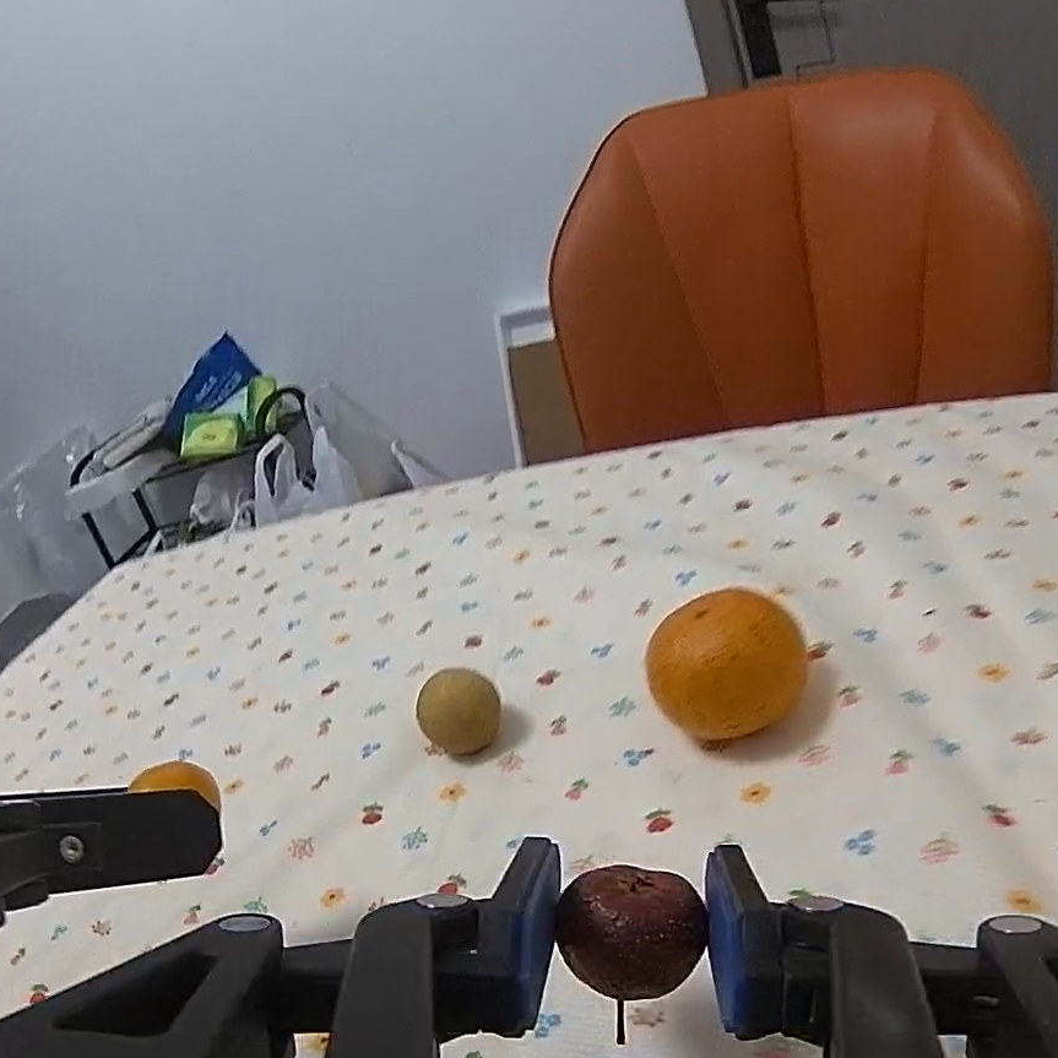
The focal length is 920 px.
Would a finger opening of 7 centimeters be too small for the small orange fruit located at column 725, row 661? Return JSON.
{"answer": false}

Considering only horizontal position, should the small orange fruit located at column 725, row 661 be moved right or left to be centred in the frame? Return JSON.
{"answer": "left"}

